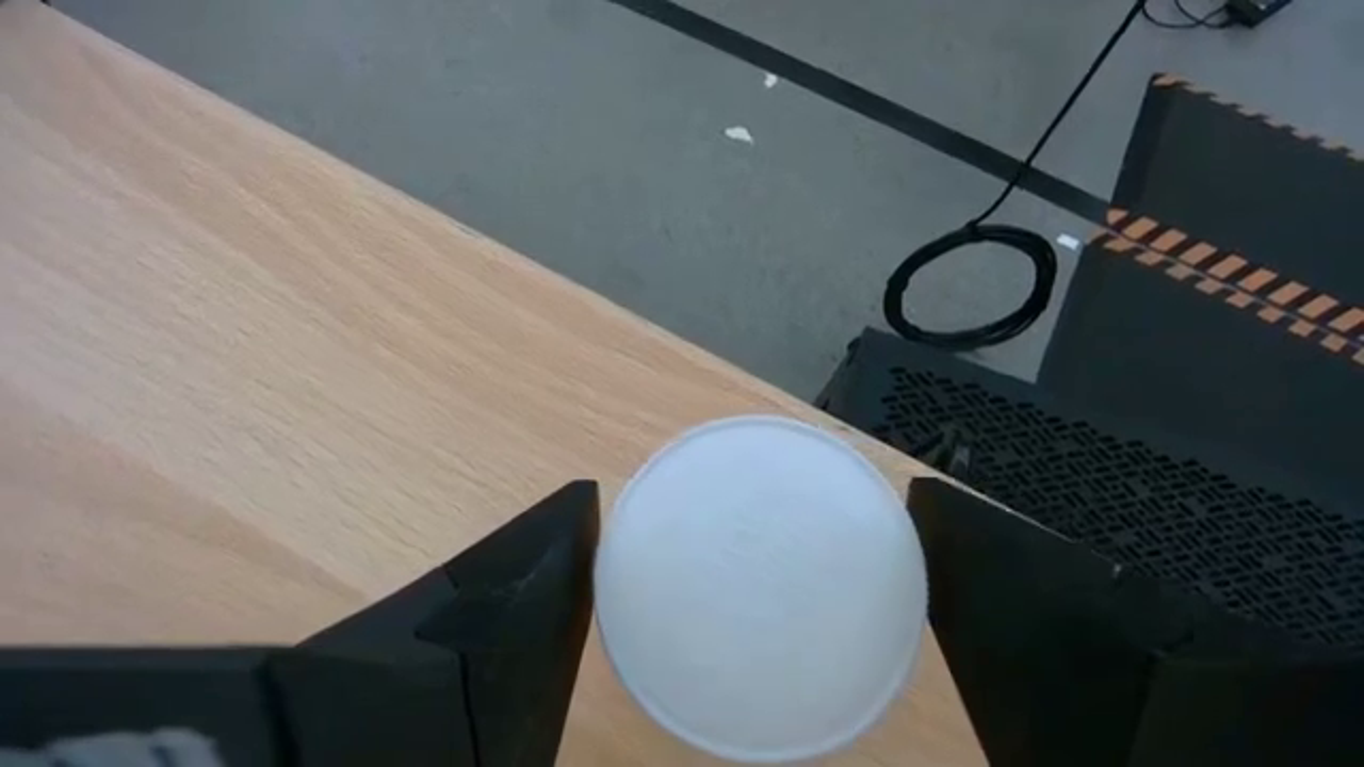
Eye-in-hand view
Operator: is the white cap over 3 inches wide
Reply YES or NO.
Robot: NO.
